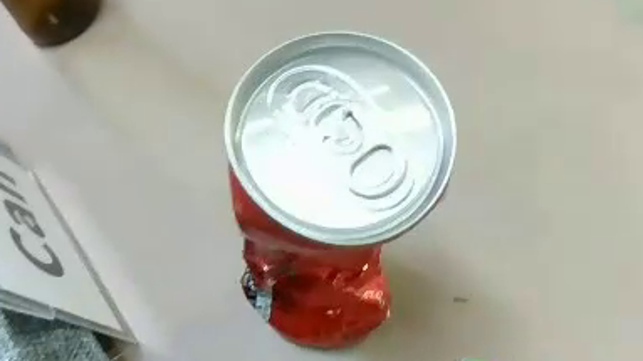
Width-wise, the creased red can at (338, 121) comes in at 46 mm.
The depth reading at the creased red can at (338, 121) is 134 mm.
